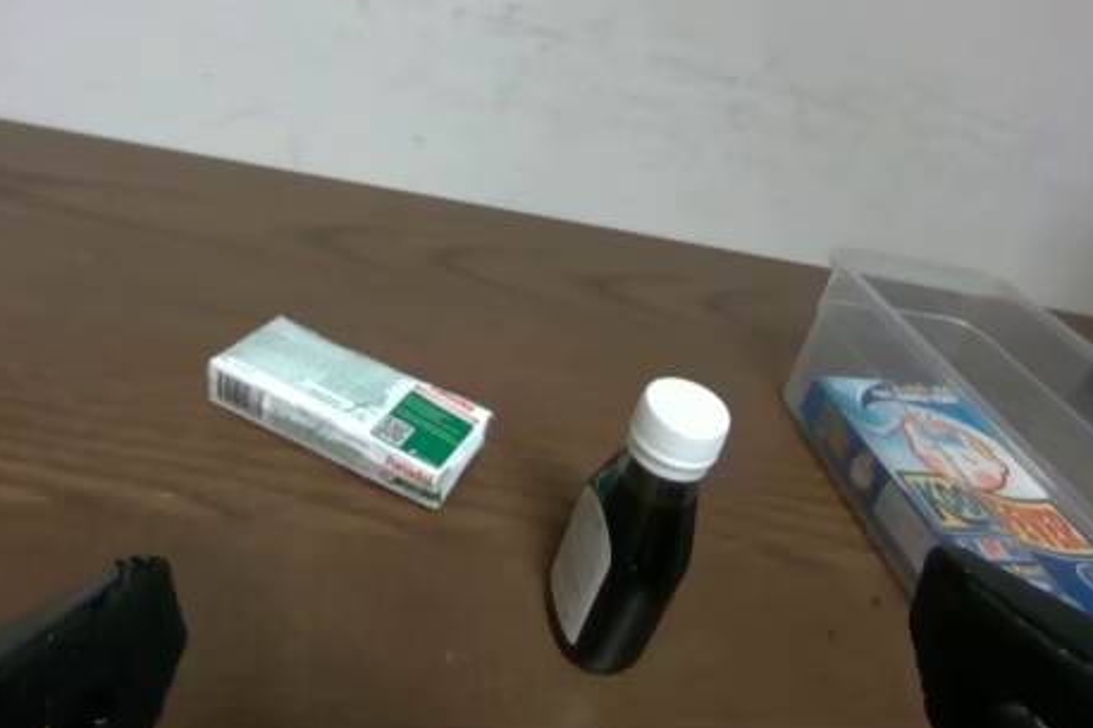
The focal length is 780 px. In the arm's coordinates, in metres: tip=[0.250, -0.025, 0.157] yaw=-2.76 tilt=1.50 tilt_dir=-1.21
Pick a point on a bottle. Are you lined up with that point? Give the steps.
Bottle: at (626, 550)
Spot straight below the gripper: below the picture
Error right in the picture: about 0.065 m
Error up in the picture: about 0.122 m
Picture right, in the arm's axes = (cos(yaw), sin(yaw)) = (cos(-2.76), sin(-2.76)) = (-0.928, -0.372)
Picture up, in the arm's axes = (-sin(yaw), cos(yaw)) = (0.372, -0.928)
Move = error right * picture right + error up * picture up = 0.065 * (-0.928, -0.372) + 0.122 * (0.372, -0.928) = (-0.015, -0.137) m
Target = tip + move = (0.250, -0.025) + (-0.015, -0.137) = (0.235, -0.162) m
Length of the move = sqrt((-0.015)^2 + (-0.137)^2) = 0.138 m
Lined up (within 0.02 m)? 0.138 >= 0.02, so no
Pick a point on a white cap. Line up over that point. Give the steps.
White cap: at (678, 426)
Spot straight below the gripper: below the picture
Error right in the picture: about 0.066 m
Error up in the picture: about 0.128 m
Picture right, in the arm's axes = (cos(yaw), sin(yaw)) = (cos(-2.76), sin(-2.76)) = (-0.928, -0.372)
Picture up, in the arm's axes = (-sin(yaw), cos(yaw)) = (0.372, -0.928)
Move = error right * picture right + error up * picture up = 0.066 * (-0.928, -0.372) + 0.128 * (0.372, -0.928) = (-0.014, -0.143) m
Target = tip + move = (0.250, -0.025) + (-0.014, -0.143) = (0.236, -0.168) m
Length of the move = sqrt((-0.014)^2 + (-0.143)^2) = 0.144 m
Already lined up (within 0.02 m)? 0.144 >= 0.02, so no
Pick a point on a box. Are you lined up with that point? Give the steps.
Box: at (371, 418)
Spot straight below the gripper: below the picture
Error right in the picture: about -0.031 m
Error up in the picture: about 0.202 m
Picture right, in the arm's axes = (cos(yaw), sin(yaw)) = (cos(-2.76), sin(-2.76)) = (-0.928, -0.372)
Picture up, in the arm's axes = (-sin(yaw), cos(yaw)) = (0.372, -0.928)
Move = error right * picture right + error up * picture up = -0.031 * (-0.928, -0.372) + 0.202 * (0.372, -0.928) = (0.104, -0.176) m
Target = tip + move = (0.250, -0.025) + (0.104, -0.176) = (0.354, -0.201) m
Length of the move = sqrt(0.104^2 + (-0.176)^2) = 0.204 m
Lined up (within 0.02 m)? 0.204 >= 0.02, so no
